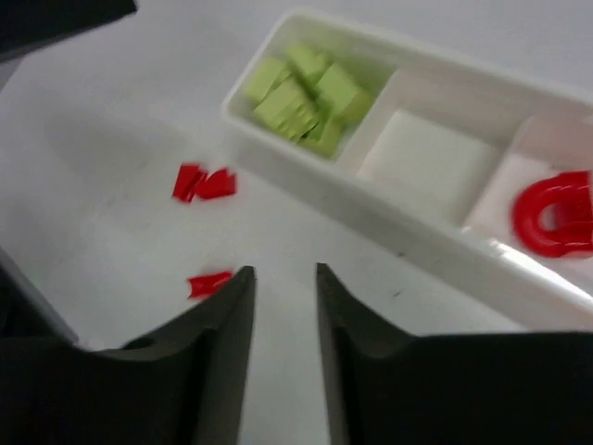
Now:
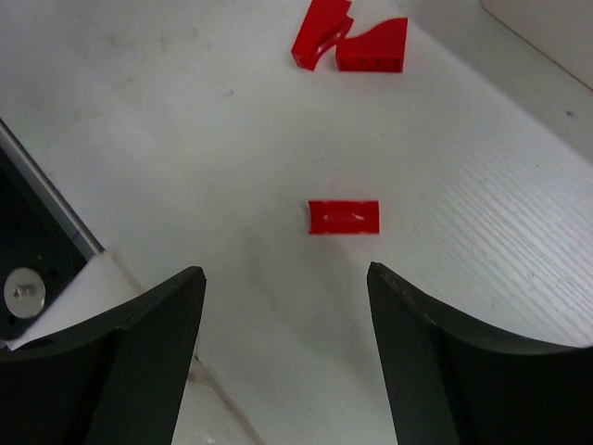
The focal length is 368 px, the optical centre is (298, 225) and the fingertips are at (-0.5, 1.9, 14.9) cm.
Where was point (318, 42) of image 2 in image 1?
[186, 188]
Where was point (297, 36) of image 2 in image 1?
[174, 187]
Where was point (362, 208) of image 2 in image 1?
[219, 276]
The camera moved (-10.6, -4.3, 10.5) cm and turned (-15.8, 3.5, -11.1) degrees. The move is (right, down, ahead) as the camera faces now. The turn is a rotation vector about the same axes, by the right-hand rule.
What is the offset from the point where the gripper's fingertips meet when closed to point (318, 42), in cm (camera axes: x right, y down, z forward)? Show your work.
Match in image 1: (186, 188)
Lens distortion: small
Without the rotation = (186, 188) rotated by (15.8, -3.5, 11.1) degrees = (172, 52)
Shift in x = 172 − 318 = -146 px
Pixels from centre = 172 − 298 = -126 px
Depth = (focal length × move right − pixels from centre × move ahead) ÷ shift = (368 × (-10.6) − (-126) × 10.5) ÷ (-146) = (-3900.8 − (-1323)) ÷ (-146) = -2577.8 ÷ (-146) = 17.7 cm
Right of the camera = (x − centre x) × depth ÷ focal length = (318 − 298) × 17.7 ÷ 368 = 1.0 cm
Down from the camera = (y − centre y) × depth ÷ focal length = (42 − 225) × 17.7 ÷ 368 = -8.8 cm
Offset = (right, down, depth) − fingertips = (1.0, -8.8, 17.7) − (-0.5, 1.9, 14.9) = (1.5, -10.7, 2.8) cm
Would the fingertips close on that exact spot? no
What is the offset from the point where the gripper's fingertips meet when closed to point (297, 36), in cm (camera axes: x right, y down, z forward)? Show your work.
Match in image 1: (174, 187)
Lens distortion: small
Without the rotation = (174, 187) rotated by (15.8, -3.5, 11.1) degrees = (158, 48)
Shift in x = 158 − 297 = -139 px
Pixels from centre = 158 − 298 = -140 px
Depth = (focal length × move right − pixels from centre × move ahead) ÷ shift = (368 × (-10.6) − (-140) × 10.5) ÷ (-139) = (-3900.8 − (-1470)) ÷ (-139) = -2430.8 ÷ (-139) = 17.5 cm
Right of the camera = (x − centre x) × depth ÷ focal length = (297 − 298) × 17.5 ÷ 368 = 0.0 cm
Down from the camera = (y − centre y) × depth ÷ focal length = (36 − 225) × 17.5 ÷ 368 = -9.0 cm
Offset = (right, down, depth) − fingertips = (0.0, -9.0, 17.5) − (-0.5, 1.9, 14.9) = (0.5, -10.9, 2.6) cm
Would the fingertips close on that exact spot? no
